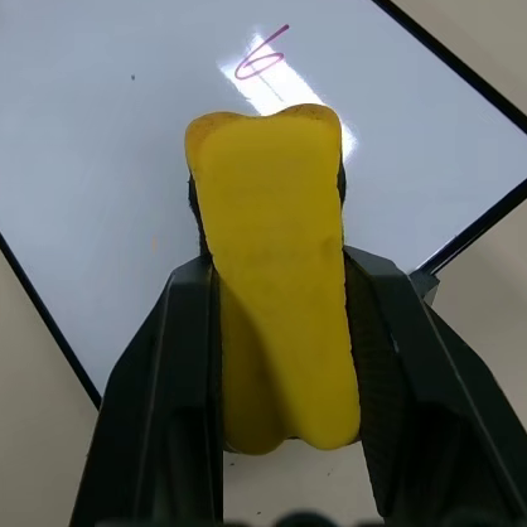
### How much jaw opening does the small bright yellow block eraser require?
A grasp on the small bright yellow block eraser requires a jaw opening of about 2.2 cm.

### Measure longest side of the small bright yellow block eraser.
In real life, the small bright yellow block eraser is about 5.7 cm long.

